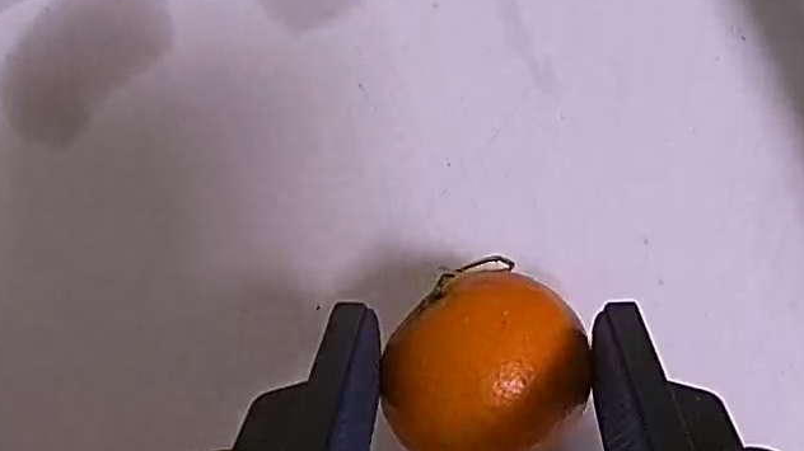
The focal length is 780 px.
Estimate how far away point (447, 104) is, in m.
0.166
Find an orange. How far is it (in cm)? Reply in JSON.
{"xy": [491, 367], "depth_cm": 11.3}
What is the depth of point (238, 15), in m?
0.185
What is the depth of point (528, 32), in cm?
16.9
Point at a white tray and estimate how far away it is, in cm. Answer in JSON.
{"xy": [96, 167], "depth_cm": 17.7}
